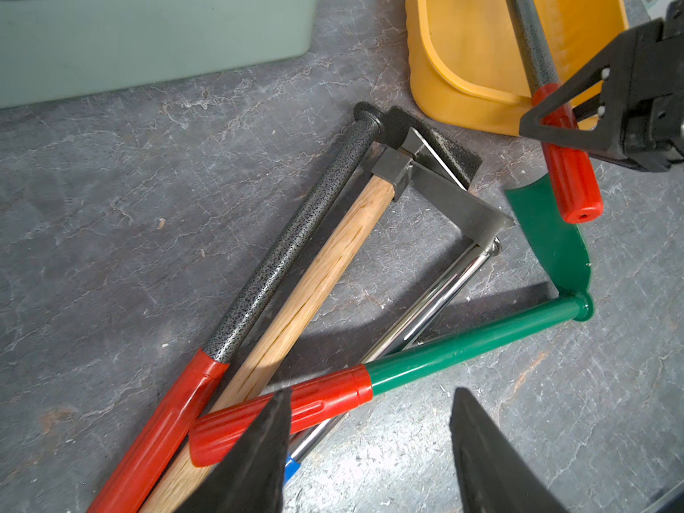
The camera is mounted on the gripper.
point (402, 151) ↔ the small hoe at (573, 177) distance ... 13 centimeters
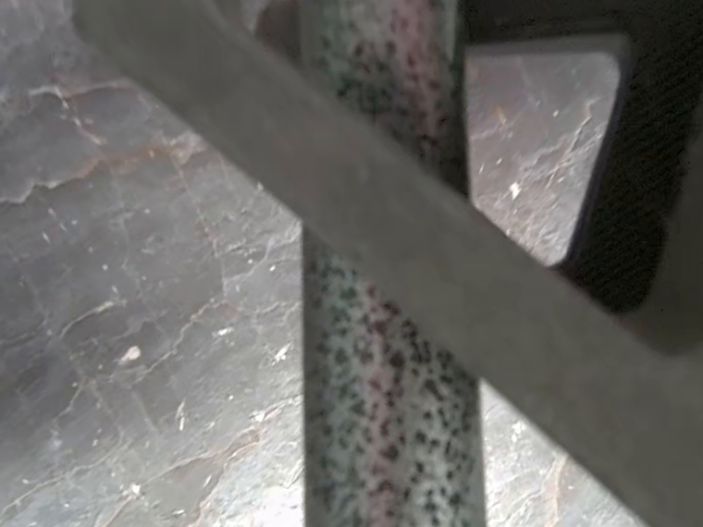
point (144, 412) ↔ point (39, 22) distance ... 10 centimeters
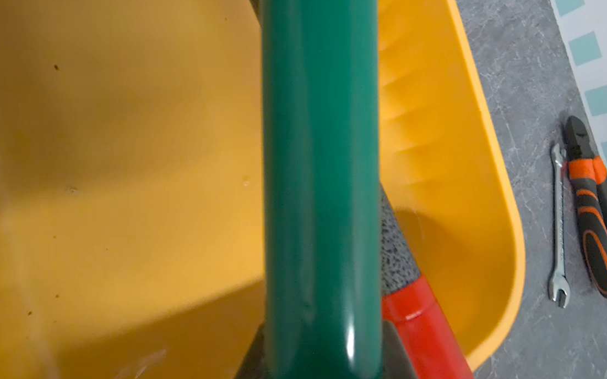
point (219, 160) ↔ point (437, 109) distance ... 14 centimeters
